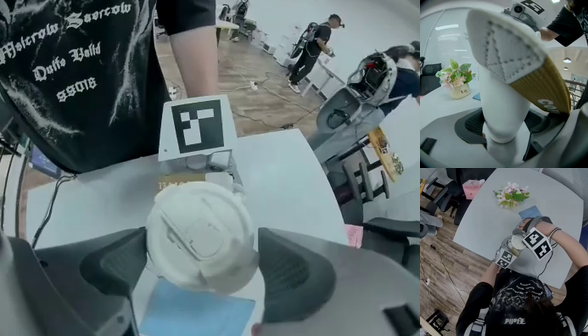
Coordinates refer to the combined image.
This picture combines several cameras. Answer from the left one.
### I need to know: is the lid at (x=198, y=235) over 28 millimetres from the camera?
yes

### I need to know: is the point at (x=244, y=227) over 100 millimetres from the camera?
no

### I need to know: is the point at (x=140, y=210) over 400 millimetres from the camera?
no

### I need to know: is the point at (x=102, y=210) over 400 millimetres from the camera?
no

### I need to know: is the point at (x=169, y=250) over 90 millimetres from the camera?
no

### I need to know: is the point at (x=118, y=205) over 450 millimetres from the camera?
no

